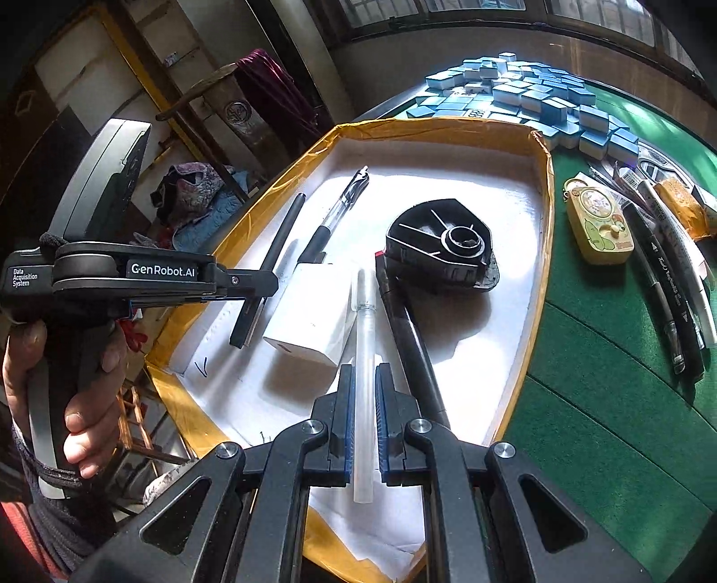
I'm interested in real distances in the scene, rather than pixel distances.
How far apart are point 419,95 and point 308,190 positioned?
0.278 meters

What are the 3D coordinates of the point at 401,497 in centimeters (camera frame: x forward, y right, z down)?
(11.0, 2.0, 9.5)

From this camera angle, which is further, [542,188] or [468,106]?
[468,106]

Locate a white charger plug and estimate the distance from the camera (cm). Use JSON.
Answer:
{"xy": [313, 323], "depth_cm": 14.9}

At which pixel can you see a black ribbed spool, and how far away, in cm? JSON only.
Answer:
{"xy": [442, 250], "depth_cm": 14.2}

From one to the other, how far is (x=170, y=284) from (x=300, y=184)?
195mm

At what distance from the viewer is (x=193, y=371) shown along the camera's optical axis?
7.80 inches

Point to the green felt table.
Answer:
(604, 403)

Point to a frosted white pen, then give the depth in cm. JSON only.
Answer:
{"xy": [364, 358], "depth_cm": 12.9}

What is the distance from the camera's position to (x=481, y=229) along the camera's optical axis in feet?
0.488

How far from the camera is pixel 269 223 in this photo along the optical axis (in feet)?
0.792

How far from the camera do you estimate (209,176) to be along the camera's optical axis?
3.865 feet

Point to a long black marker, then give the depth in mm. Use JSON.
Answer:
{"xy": [412, 354], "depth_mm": 134}

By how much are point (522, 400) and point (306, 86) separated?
1.805m

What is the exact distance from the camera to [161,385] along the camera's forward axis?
0.504 feet

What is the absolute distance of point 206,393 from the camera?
18.2cm

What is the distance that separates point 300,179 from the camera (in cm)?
25.4

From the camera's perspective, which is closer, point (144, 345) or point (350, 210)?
point (350, 210)

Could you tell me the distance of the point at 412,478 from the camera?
6.6 cm

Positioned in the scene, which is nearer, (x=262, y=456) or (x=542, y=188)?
(x=262, y=456)

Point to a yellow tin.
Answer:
(598, 224)

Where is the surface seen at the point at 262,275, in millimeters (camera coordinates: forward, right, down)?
(181, -67, -20)

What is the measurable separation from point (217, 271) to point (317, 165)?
0.617ft
